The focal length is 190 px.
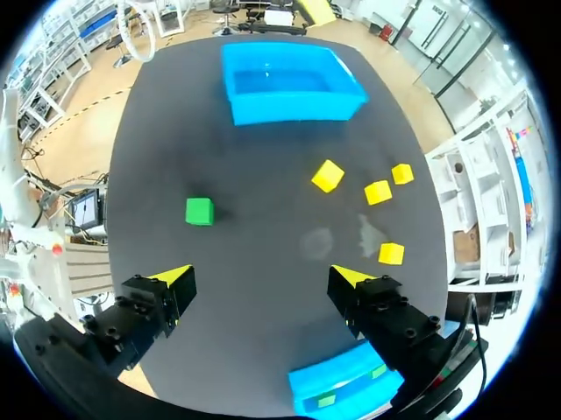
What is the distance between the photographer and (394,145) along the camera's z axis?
0.305 meters

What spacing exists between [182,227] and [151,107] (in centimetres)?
25.9

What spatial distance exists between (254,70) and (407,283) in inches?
20.08

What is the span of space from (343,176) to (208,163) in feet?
0.681

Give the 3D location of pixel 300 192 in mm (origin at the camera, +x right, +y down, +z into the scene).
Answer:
(44, -17, 262)

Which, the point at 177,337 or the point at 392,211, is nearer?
the point at 177,337

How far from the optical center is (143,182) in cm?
24.5

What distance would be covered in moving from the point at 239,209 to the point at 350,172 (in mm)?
182

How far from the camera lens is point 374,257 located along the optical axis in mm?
247

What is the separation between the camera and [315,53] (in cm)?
28.7

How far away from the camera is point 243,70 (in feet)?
1.016

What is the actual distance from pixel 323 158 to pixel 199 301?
0.916ft

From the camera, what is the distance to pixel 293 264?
9.33 inches

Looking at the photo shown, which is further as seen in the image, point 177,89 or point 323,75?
point 323,75

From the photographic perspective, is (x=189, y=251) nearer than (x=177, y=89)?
Yes

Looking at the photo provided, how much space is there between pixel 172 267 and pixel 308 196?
21.9 cm

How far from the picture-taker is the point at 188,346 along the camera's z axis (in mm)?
194

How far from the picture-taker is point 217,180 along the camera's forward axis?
25.5 cm

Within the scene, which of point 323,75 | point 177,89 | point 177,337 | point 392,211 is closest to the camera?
point 177,337

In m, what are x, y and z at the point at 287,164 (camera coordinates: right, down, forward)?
(0.026, -0.058, 0.270)

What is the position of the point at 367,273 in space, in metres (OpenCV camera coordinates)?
(0.150, 0.106, 0.241)

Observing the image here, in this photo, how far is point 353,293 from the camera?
0.256ft

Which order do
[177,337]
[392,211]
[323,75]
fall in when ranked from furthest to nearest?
1. [323,75]
2. [392,211]
3. [177,337]
